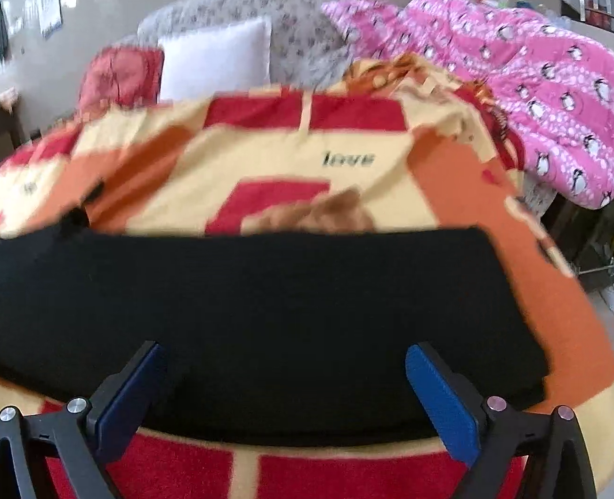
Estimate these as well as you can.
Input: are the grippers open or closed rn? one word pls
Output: Open
Input: Measure how much further back the spot at (199, 243) is relative to the spot at (400, 352). Measure in meters. No need to be exact. Reply in plain English.
Output: Something like 0.05m.
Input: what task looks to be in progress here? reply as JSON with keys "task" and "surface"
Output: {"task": "folding or handling a garment", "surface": "bed"}
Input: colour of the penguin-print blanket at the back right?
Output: bright pink
